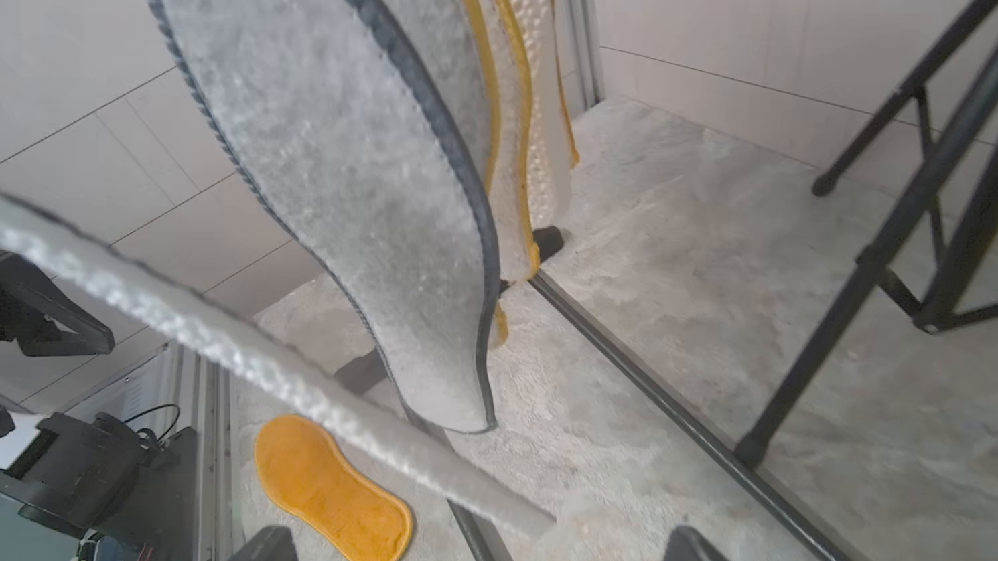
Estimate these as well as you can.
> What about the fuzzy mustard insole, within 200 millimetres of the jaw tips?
No.
